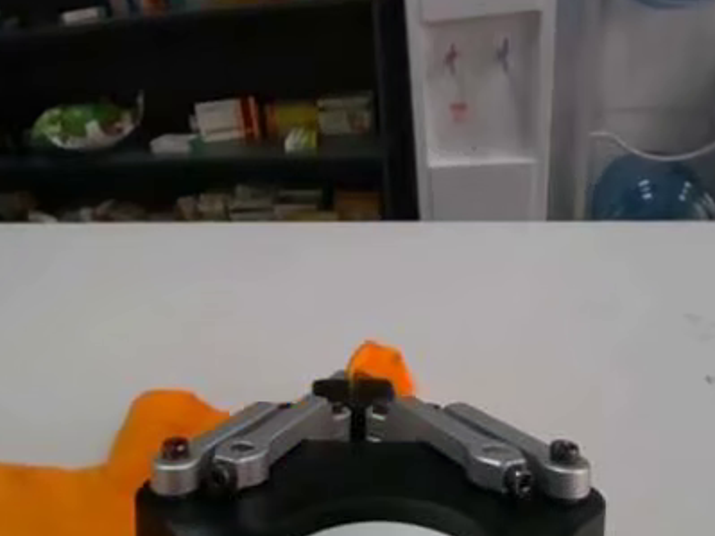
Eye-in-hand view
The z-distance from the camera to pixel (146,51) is 5.7ft.
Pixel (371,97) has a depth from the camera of 5.3ft.
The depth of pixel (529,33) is 4.0ft.
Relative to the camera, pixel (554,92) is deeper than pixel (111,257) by 3.5ft.
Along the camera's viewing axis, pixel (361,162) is 5.0ft out.
